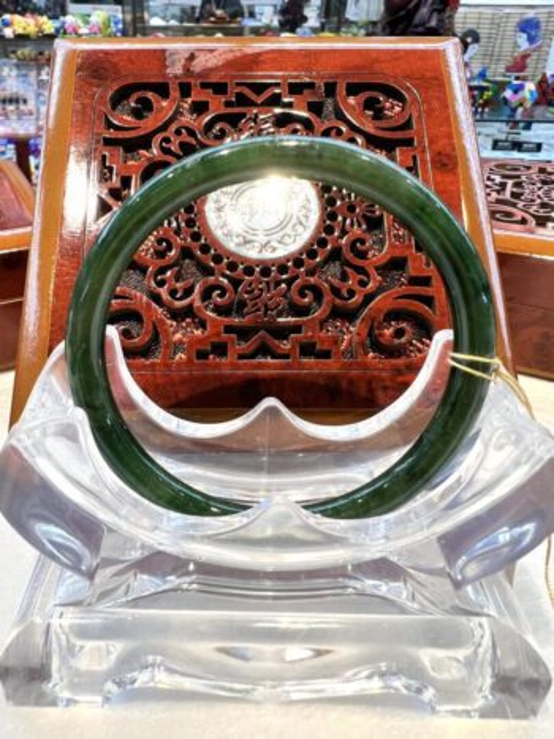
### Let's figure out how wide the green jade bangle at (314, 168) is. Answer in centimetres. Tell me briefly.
The real-world width of the green jade bangle at (314, 168) is close to 7.3 cm.

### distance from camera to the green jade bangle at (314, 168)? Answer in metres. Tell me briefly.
Along the camera's viewing axis, the green jade bangle at (314, 168) is 0.184 m out.

